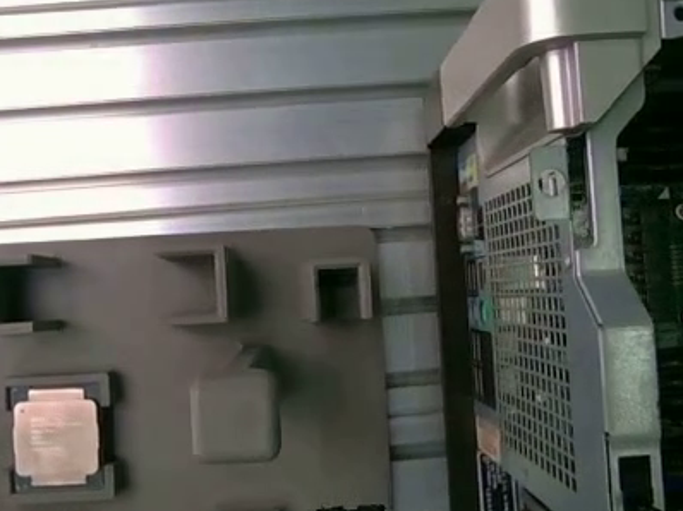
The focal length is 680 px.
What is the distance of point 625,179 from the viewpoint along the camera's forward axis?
0.37 metres

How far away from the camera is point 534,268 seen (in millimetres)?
262

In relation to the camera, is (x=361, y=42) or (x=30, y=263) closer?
(x=30, y=263)

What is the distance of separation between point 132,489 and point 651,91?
0.35 meters

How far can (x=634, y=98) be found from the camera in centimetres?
22.8

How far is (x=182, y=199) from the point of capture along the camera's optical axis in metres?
0.37

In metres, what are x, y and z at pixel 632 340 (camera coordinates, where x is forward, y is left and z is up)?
(0.207, -0.087, -0.026)

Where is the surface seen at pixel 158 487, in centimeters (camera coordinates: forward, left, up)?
(35.3, 9.7, -12.4)

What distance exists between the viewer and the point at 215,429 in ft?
0.72

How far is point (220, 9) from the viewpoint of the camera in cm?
37.5

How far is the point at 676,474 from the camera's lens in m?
0.36

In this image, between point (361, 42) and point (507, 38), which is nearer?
point (507, 38)

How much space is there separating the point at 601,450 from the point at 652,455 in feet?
0.05

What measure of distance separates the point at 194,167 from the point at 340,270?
10.3 centimetres

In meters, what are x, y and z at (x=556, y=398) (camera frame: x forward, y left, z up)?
(0.247, -0.077, -0.052)

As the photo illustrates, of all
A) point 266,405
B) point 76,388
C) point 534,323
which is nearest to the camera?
point 266,405

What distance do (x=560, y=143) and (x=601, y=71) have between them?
2.5 cm

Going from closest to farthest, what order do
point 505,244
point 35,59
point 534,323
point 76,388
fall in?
1. point 534,323
2. point 505,244
3. point 76,388
4. point 35,59

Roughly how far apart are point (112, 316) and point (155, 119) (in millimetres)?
110

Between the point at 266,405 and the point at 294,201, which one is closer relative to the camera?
the point at 266,405

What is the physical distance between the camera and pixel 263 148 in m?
0.37

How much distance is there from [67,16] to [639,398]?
1.112 ft

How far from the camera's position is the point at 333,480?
36.1cm
